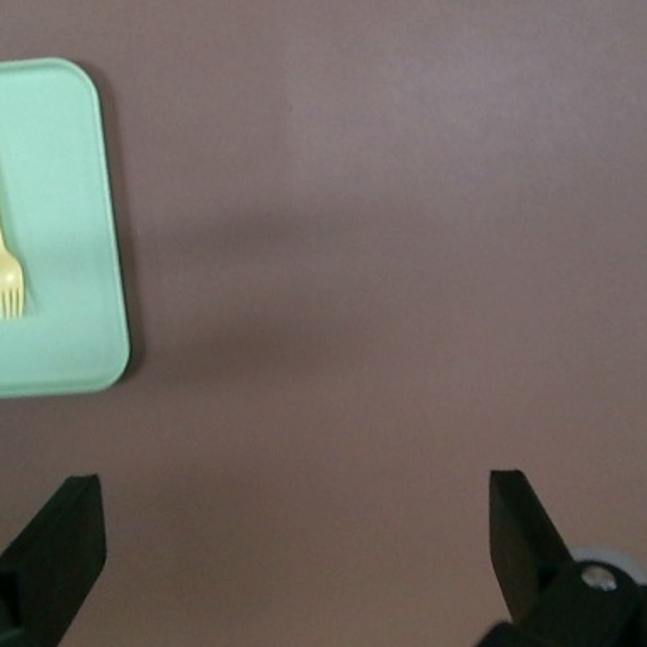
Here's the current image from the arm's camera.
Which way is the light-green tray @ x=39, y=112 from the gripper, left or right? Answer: left
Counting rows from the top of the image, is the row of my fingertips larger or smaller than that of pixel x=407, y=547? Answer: smaller
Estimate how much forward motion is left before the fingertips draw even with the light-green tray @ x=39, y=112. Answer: approx. 14.6 in
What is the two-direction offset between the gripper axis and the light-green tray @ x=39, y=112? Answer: left: 8.8 in / up: 4.7 in
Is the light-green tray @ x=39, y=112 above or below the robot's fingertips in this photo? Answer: above
